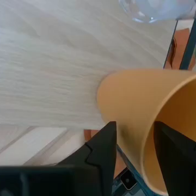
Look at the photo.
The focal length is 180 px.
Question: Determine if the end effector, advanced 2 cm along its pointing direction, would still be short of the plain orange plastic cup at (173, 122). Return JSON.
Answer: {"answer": true}

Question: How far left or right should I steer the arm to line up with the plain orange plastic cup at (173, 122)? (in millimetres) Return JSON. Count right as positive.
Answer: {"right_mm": 36}

